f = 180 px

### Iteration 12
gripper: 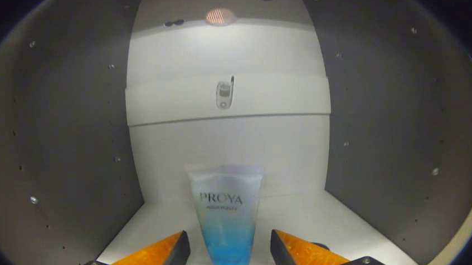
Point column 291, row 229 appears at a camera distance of 194mm.
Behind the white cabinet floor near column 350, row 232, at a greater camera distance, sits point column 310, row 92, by 120mm.

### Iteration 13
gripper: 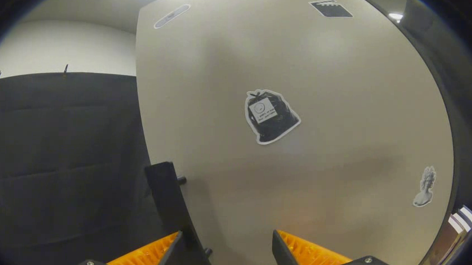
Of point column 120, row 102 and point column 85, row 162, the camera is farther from point column 120, row 102.
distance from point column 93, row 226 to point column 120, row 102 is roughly 806mm
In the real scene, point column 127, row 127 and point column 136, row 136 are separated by 85mm, point to point.
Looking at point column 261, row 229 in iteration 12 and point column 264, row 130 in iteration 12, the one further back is point column 264, row 130 in iteration 12.
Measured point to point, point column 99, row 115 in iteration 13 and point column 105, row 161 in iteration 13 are 303mm apart.
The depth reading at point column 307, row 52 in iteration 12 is 281mm.
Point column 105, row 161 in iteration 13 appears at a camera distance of 742mm.
